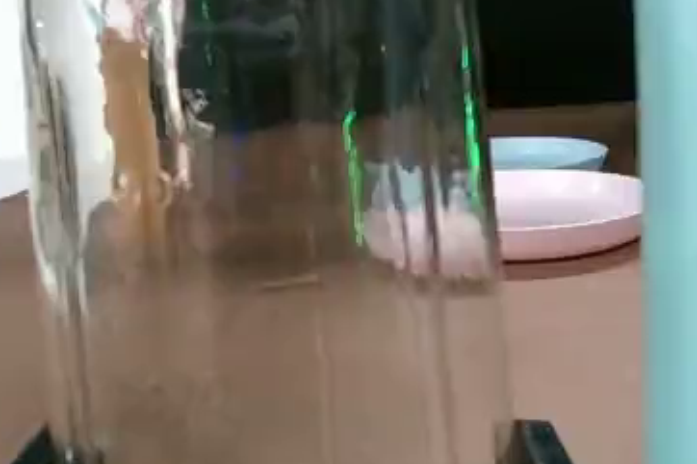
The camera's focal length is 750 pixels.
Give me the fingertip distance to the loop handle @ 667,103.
9.7 centimetres.

